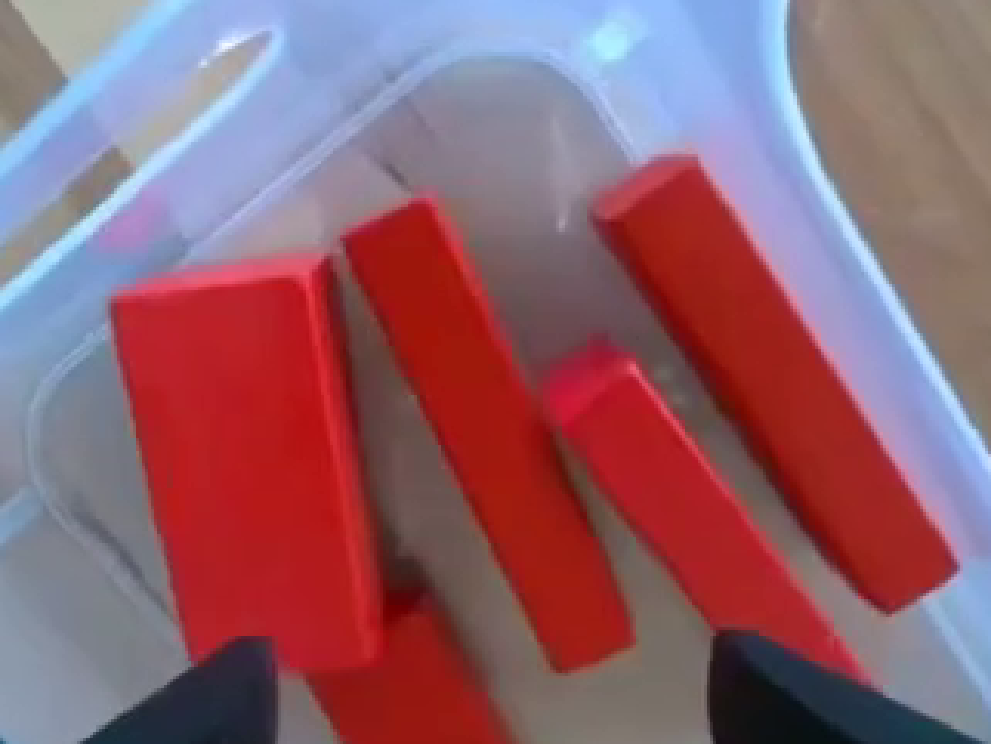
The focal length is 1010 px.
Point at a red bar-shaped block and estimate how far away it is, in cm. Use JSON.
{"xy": [668, 220], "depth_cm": 14.9}
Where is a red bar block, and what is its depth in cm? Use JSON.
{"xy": [412, 714], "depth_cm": 18.1}
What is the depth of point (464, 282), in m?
0.156
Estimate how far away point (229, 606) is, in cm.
15.4
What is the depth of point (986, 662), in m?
0.190
